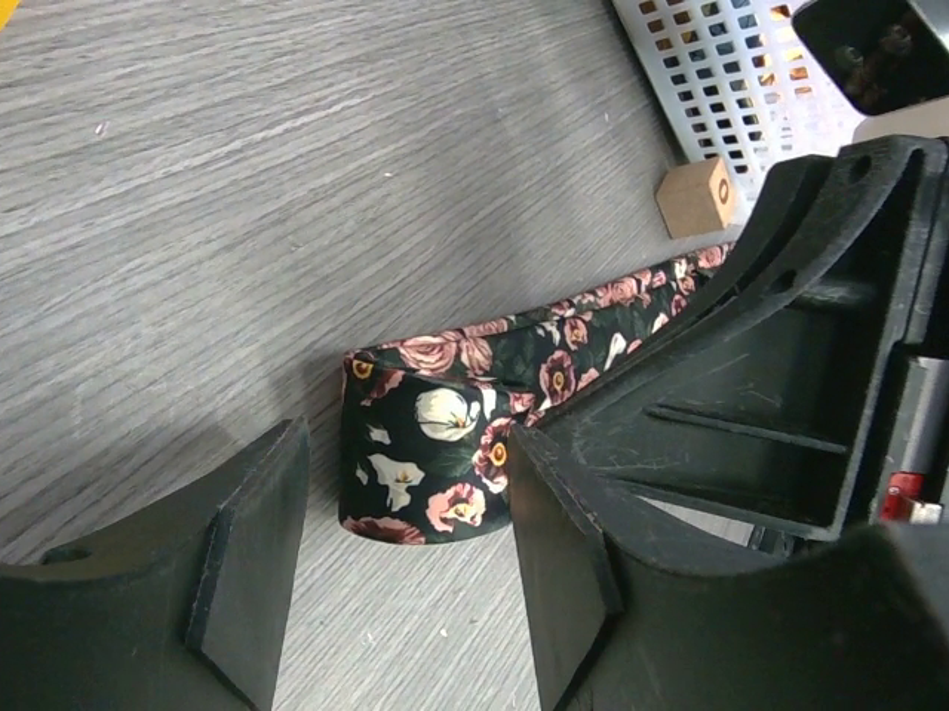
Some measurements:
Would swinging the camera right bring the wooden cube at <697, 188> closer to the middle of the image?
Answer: yes
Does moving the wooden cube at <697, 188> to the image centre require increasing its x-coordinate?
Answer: no
